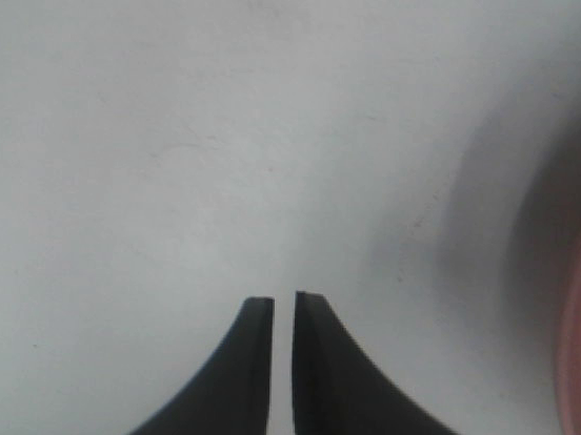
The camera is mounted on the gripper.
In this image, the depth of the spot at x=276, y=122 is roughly 7.8in.
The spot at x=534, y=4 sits 7.0in from the camera.
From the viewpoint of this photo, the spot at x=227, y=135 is 8.0in away.
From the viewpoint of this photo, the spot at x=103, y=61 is 8.2in away.
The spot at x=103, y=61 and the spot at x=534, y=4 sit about 6.3in from each other.
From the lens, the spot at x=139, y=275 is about 8.6in away.
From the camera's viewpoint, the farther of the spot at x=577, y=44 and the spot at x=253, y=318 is the spot at x=577, y=44.
